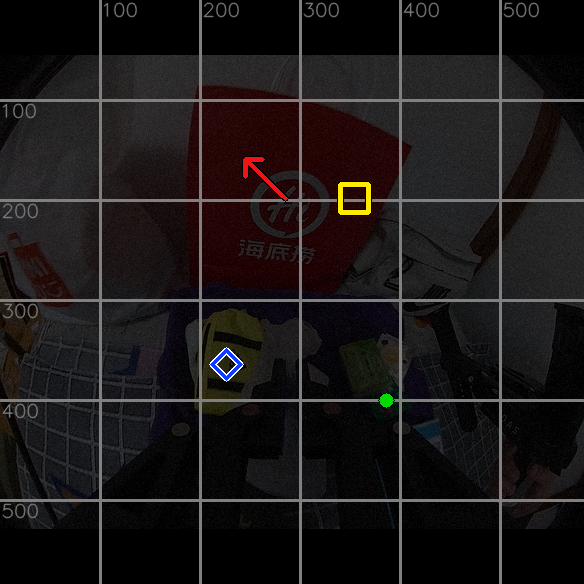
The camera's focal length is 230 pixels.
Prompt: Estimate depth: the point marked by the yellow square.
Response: About 22.4 cm

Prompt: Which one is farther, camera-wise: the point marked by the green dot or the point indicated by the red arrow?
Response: The point marked by the green dot

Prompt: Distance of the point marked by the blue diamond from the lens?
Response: About 20.6 cm

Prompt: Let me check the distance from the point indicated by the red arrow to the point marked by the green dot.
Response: About 33.2 cm

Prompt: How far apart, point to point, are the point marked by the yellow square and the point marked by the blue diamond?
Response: About 22.3 cm

